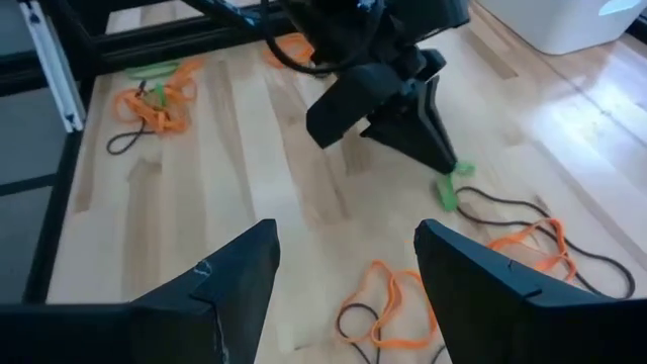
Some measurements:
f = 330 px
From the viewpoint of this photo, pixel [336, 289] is 27.0 cm away.
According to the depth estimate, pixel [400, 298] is 26.2 cm from the camera.
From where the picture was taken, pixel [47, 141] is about 40.6 cm away.
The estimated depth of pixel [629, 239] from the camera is 27.9 cm.
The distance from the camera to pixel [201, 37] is 48.5 cm.
